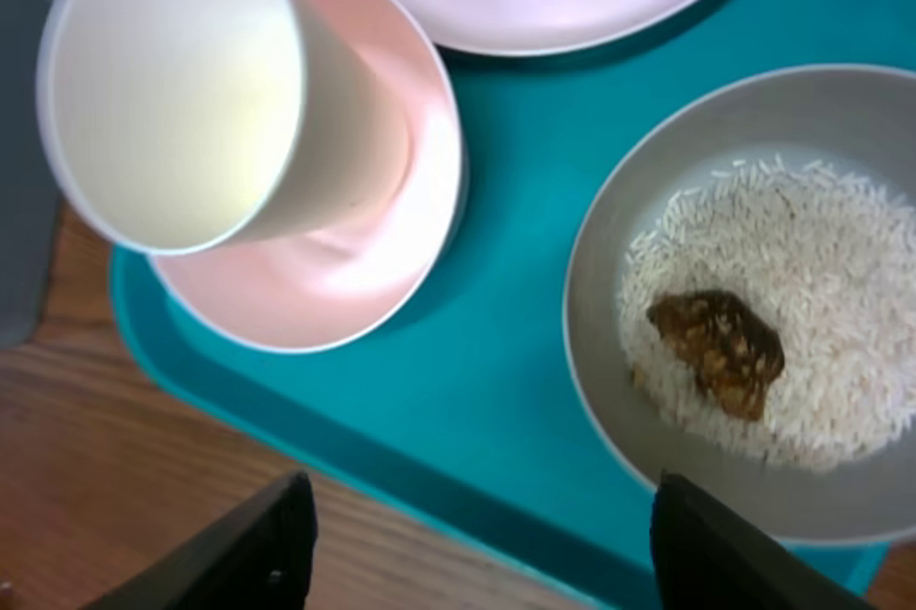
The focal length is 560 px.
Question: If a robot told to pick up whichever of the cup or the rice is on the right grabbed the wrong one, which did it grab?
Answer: the cup

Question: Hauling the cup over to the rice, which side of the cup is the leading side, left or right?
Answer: right

